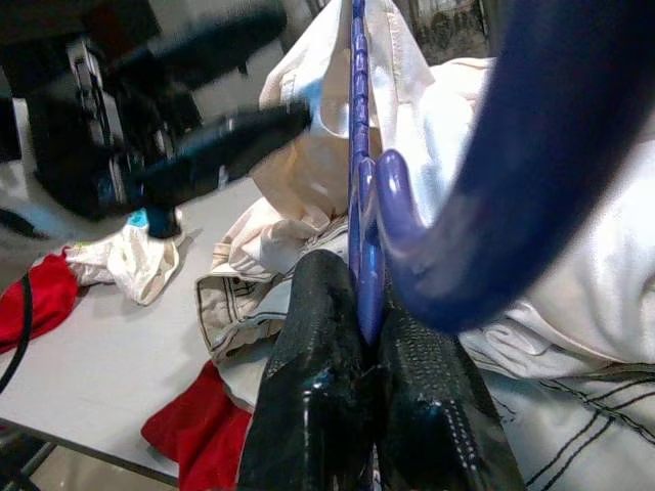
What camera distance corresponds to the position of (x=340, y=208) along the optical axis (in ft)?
0.932

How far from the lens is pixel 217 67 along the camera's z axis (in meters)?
0.184

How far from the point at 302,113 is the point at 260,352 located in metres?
0.201

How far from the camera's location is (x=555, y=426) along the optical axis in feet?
0.715

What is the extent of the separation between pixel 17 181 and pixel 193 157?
0.210 ft

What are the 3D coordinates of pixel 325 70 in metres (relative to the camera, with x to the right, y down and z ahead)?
(0.000, -0.089, 0.213)

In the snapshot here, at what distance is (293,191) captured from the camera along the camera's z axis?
0.968 ft

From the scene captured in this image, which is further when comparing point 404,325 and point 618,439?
point 618,439

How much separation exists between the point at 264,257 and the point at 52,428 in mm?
276

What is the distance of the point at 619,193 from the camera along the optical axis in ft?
0.569

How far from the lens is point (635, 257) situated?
6.12 inches

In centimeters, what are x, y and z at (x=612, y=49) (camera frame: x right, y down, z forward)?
(2.7, -1.8, 3.8)

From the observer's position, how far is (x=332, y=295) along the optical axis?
0.072 metres

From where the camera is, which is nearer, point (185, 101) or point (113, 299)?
point (185, 101)

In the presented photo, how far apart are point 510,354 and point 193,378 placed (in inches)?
11.39

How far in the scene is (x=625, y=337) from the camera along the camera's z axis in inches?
6.26

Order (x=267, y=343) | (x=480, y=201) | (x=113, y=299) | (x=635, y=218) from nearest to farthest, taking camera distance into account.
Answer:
(x=480, y=201), (x=635, y=218), (x=267, y=343), (x=113, y=299)

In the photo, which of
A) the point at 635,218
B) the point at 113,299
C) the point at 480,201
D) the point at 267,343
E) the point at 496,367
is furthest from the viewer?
the point at 113,299

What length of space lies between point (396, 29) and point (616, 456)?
0.239 m

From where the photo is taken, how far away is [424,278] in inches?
2.37

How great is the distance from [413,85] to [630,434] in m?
0.207

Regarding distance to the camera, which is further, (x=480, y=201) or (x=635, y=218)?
(x=635, y=218)

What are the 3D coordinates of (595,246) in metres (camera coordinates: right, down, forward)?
(0.109, 0.001, 0.166)
